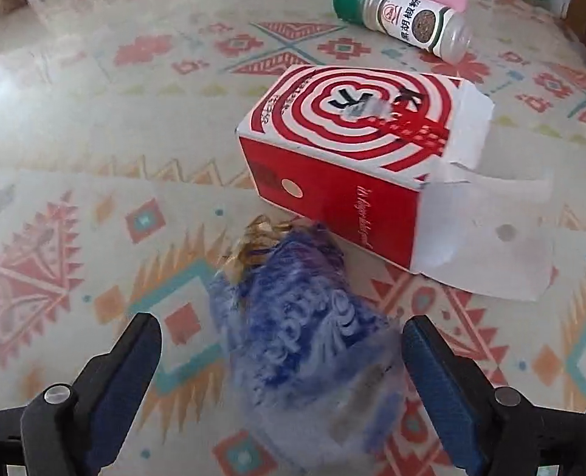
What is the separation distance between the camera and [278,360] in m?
0.101

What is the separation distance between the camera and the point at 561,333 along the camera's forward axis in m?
0.127

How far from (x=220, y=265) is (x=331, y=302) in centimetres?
6.4

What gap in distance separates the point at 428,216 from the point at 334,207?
1.44 inches

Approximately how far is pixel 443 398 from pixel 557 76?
0.940 ft

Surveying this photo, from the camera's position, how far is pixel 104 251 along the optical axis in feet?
0.528

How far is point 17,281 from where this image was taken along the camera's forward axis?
0.503ft

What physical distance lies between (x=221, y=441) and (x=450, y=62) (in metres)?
0.262

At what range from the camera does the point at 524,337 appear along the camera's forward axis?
0.423ft

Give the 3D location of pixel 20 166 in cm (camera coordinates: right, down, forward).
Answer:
(-18.2, -4.5, 19.9)

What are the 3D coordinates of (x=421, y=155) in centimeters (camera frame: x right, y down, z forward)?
(4.0, -2.5, 11.0)

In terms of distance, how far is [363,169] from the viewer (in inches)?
4.42

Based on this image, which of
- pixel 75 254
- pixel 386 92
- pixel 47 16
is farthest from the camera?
pixel 47 16

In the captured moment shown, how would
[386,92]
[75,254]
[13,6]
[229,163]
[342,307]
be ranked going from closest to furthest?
[342,307], [386,92], [75,254], [229,163], [13,6]

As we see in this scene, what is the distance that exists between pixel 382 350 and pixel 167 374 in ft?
0.262

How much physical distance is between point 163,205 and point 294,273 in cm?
9.1

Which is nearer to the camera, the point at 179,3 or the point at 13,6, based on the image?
the point at 179,3

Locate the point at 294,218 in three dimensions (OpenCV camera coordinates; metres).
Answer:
(0.001, -0.009, 0.165)

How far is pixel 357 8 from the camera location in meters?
0.236

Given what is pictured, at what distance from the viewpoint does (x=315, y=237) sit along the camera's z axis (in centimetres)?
13.6

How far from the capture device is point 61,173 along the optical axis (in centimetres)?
19.2

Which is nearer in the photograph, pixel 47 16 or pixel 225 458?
pixel 225 458
